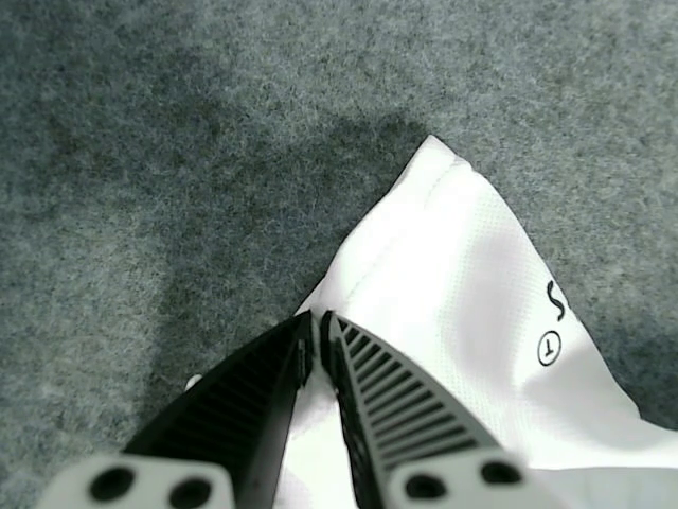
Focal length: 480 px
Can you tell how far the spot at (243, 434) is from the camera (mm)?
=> 87
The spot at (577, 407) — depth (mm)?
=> 160
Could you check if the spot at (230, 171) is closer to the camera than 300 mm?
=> yes
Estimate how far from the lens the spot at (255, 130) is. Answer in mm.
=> 156
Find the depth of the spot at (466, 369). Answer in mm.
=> 159
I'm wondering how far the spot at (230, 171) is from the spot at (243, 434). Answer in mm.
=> 94
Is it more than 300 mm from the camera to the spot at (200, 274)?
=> no
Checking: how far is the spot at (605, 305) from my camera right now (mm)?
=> 171
